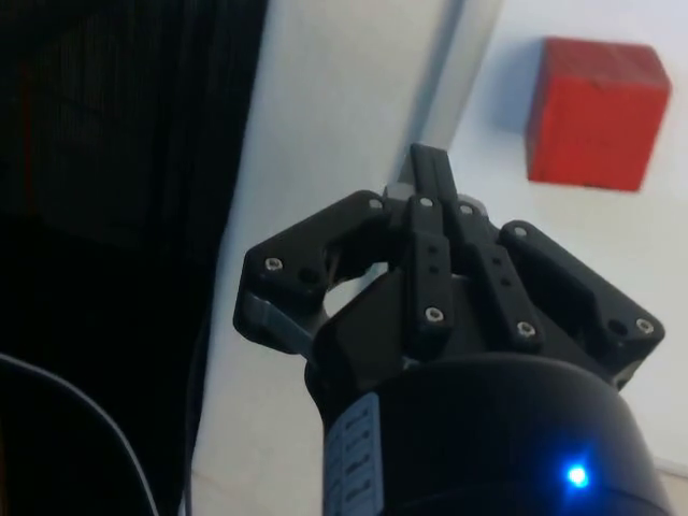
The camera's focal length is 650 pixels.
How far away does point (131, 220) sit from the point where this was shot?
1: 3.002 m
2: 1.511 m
2
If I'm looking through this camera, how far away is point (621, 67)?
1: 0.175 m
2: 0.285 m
2
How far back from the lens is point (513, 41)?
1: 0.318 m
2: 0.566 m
1
